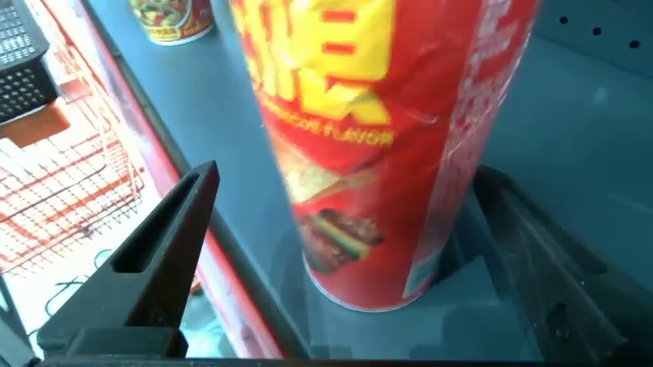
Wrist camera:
i need the depth for the point at <241, 217>
A. 19 centimeters
B. 28 centimeters
C. 40 centimeters
A. 19 centimeters

How much distance separates the camera from the chip can @ <398, 152>?
A. 31 centimeters
B. 15 centimeters
C. 3 centimeters
D. 7 centimeters
D. 7 centimeters

Check whether the point at <549, 104> lies at a greater depth than the point at <441, 212>.
A. Yes
B. No
A. Yes

Please report the distance between the lens and the point at <173, 246>.
A. 8 centimeters
B. 4 centimeters
C. 6 centimeters
D. 13 centimeters
A. 8 centimeters

Answer this for the image: the point at <457, 341> closer to the camera than the point at <389, 40>?
A. Yes
B. No
B. No

